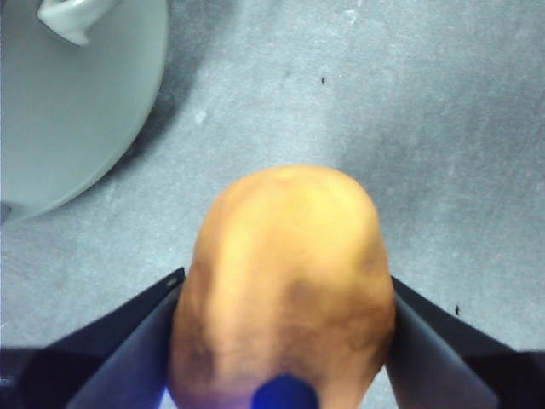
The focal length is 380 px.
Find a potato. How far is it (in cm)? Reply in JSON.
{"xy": [286, 281], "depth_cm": 8.2}
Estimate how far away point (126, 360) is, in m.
0.086
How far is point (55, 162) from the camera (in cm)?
20.3
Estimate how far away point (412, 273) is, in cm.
23.7
